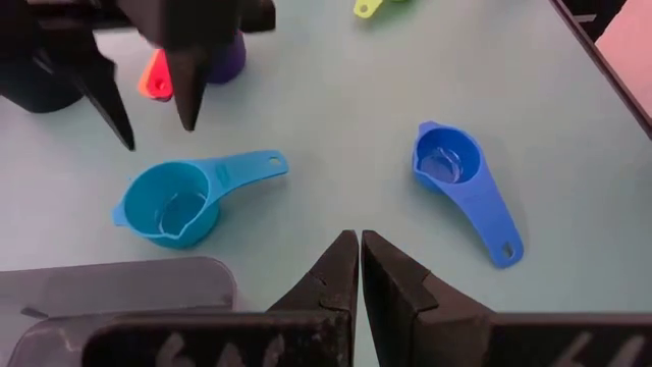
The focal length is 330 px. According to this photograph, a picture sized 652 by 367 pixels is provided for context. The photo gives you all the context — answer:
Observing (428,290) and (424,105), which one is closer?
(428,290)

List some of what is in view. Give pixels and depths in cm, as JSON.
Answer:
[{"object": "blue cup", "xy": [454, 167], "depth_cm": 30.8}, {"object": "purple cup", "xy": [226, 56], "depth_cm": 36.4}]

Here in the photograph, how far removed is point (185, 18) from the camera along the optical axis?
14.9cm

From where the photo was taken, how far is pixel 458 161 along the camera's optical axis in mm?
306

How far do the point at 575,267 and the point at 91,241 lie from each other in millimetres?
406

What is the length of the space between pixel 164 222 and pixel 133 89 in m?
0.197

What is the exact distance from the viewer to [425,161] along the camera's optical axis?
31.1 cm

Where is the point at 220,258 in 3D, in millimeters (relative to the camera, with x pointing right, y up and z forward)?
(-90, -60, 274)

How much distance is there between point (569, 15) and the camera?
0.442 metres

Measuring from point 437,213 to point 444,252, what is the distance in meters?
0.036

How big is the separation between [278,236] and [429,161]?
156 millimetres

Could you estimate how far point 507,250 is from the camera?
0.268 meters

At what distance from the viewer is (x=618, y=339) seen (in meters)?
0.036

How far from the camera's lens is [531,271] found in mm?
262

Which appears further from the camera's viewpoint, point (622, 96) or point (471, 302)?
point (622, 96)

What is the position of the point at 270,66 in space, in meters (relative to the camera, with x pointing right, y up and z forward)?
(-0.071, 0.145, 0.399)

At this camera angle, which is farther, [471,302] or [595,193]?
[595,193]

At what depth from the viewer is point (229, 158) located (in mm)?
281
